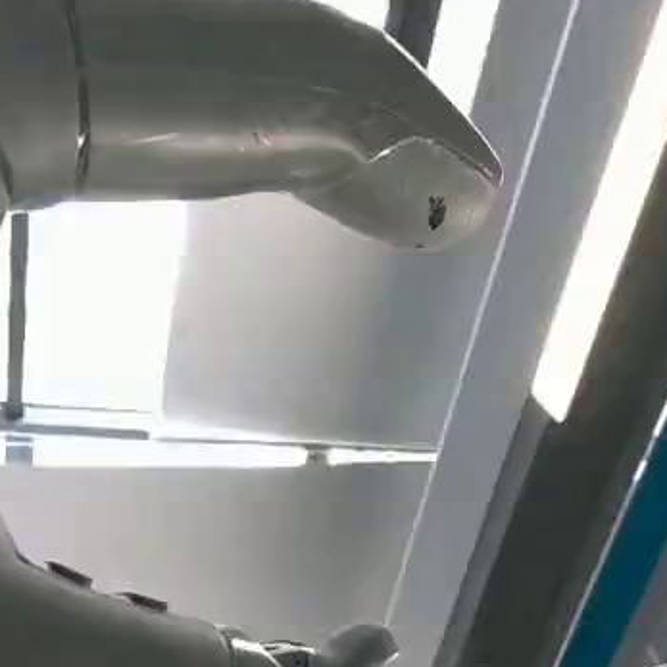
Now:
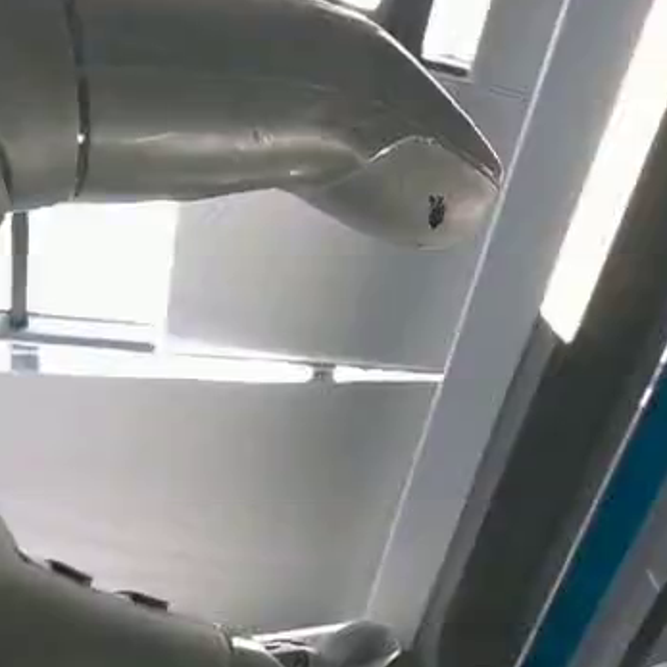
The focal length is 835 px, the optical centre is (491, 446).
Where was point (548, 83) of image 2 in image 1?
[533, 170]
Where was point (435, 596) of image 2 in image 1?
out of view
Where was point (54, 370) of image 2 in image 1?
[49, 461]
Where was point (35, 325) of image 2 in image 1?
[31, 416]
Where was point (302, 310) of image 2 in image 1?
[297, 390]
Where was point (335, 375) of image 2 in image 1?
[329, 458]
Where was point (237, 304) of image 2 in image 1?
[232, 389]
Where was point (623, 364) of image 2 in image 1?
[614, 444]
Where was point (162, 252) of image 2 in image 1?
[158, 341]
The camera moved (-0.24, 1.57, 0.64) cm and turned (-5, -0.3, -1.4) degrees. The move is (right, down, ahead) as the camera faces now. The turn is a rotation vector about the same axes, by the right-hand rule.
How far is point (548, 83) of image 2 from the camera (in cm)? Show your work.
Match in image 1: (533, 170)
Lens distortion: small
Corrected for the turn = (533, 170) rotated by (5, 0.3, 1.4) degrees = (547, 88)
Parallax in y = 88 - 83 = 5 px, too small to triangulate
Depth: about 276.1 cm
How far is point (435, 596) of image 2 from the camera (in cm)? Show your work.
Match in image 1: out of view, so can't triangulate
Depth: about 385.6 cm
